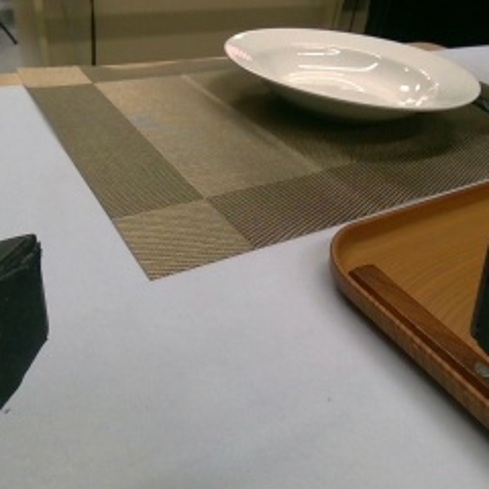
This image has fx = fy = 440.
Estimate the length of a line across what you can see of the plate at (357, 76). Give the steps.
Physical span ≈ 19.2 cm
Edges: (233, 59), (477, 94)
Span in pixels = √((477 − 233)² + (94 − 59)²) = 246 px
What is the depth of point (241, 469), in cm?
13.5
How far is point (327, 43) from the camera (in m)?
0.45
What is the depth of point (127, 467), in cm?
13.3
